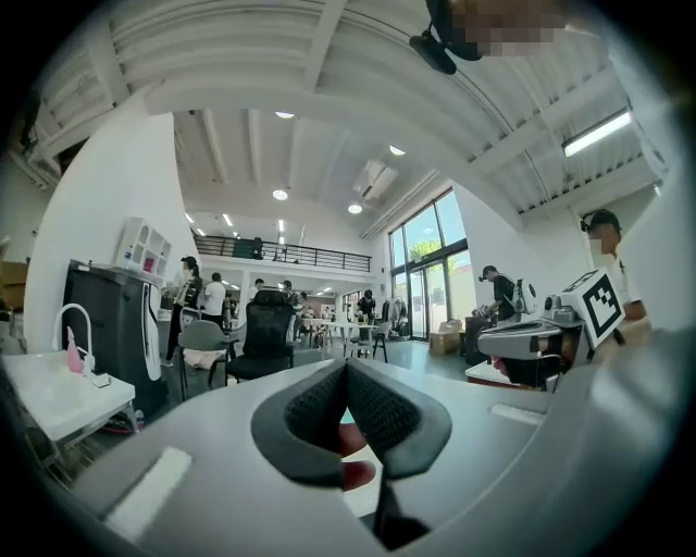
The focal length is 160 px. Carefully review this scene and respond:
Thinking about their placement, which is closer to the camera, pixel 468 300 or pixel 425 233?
pixel 468 300

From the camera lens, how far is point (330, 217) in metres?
6.776

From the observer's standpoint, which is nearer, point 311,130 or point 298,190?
point 311,130

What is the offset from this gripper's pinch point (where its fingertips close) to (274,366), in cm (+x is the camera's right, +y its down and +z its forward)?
(-62.9, 69.5, 111.4)

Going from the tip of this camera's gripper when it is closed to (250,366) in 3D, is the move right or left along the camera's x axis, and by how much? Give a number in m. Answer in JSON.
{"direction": "left", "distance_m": 0.811}

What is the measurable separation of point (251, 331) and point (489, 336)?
1.841m

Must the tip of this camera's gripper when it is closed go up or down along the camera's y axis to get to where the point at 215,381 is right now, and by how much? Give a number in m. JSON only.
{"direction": "down", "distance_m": 1.152}

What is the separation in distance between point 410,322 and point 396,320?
494mm

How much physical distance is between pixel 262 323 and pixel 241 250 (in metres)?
5.061

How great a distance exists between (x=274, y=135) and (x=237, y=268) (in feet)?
14.724

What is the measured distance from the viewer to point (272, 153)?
4.410m

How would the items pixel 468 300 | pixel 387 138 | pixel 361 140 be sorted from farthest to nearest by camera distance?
pixel 361 140, pixel 468 300, pixel 387 138

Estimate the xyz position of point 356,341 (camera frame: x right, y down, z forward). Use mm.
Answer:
(150, 1149, 2863)

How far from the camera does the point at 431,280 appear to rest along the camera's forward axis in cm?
464.3

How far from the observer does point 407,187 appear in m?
4.769

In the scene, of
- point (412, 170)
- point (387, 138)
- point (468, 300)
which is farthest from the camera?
point (412, 170)

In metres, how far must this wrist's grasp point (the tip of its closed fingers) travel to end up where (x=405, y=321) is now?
5.718

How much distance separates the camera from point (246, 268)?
17.083 ft

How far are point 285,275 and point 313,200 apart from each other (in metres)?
3.367

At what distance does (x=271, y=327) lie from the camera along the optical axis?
5.130ft

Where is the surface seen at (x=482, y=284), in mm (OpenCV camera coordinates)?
(2779, 134, 2832)

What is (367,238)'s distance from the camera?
7.363 metres

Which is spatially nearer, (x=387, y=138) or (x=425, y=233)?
(x=387, y=138)

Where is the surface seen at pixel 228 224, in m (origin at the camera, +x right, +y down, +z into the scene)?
(-5.088, -2.289, 5.933)

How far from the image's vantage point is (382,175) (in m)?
4.496

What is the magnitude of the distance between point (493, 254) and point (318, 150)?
18.027ft

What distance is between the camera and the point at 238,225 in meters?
6.056
